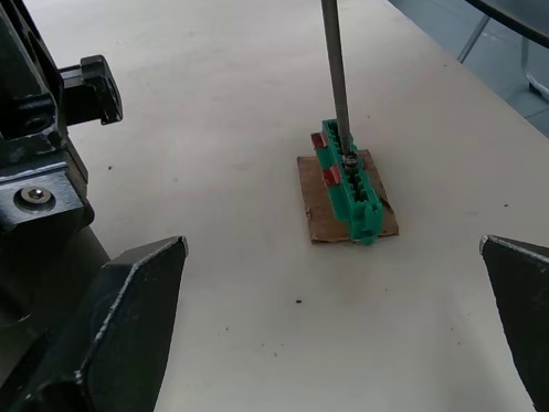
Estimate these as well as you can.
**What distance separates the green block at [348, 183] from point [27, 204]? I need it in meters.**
Somewhere around 0.087 m.

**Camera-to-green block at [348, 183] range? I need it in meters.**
Maybe 0.133 m.

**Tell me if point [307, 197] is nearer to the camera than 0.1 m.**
no

